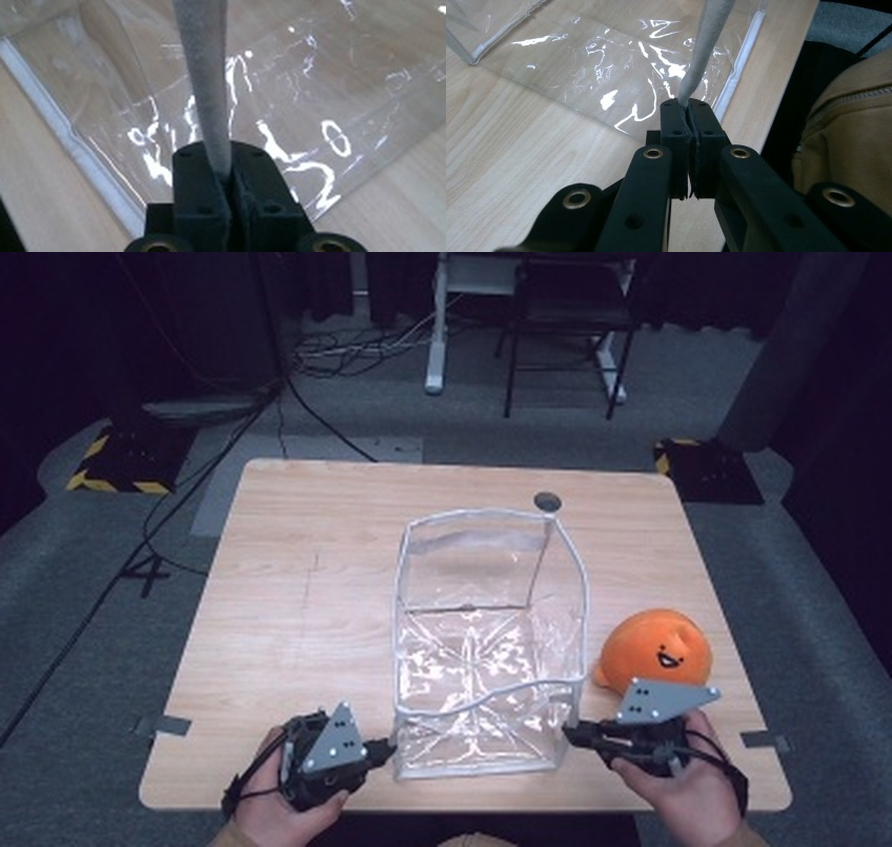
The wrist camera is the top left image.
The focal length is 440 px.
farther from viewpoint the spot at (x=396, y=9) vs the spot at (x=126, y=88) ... The spot at (x=396, y=9)
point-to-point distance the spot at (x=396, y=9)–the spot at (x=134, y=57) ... 16 cm
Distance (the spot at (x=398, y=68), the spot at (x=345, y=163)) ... 7 cm
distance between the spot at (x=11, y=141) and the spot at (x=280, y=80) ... 15 cm
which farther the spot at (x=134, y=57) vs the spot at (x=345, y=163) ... The spot at (x=134, y=57)
